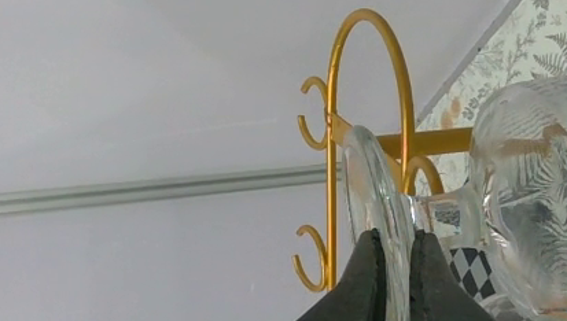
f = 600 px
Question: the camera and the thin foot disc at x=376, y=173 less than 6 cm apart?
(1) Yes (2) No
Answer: (2)

